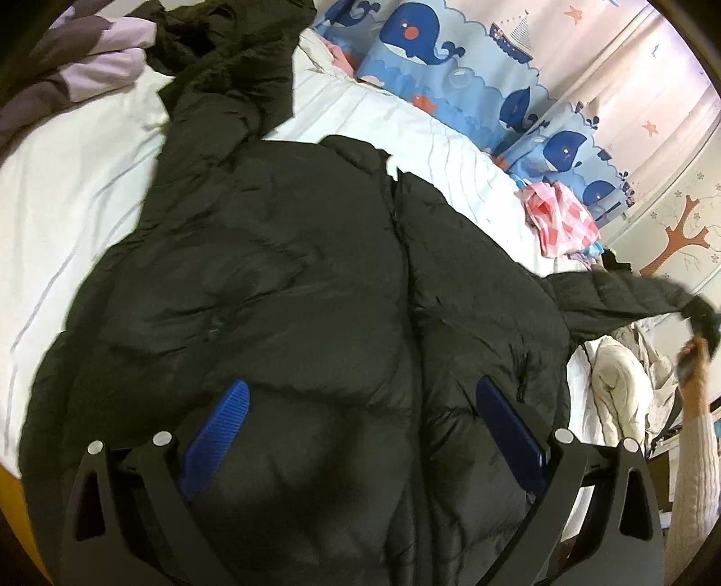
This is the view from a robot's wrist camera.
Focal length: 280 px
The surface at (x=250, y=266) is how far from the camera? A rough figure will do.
20 cm
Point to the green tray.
no green tray in view
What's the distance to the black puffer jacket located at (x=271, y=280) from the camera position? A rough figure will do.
21 cm
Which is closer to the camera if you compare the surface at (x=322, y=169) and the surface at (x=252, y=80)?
the surface at (x=252, y=80)
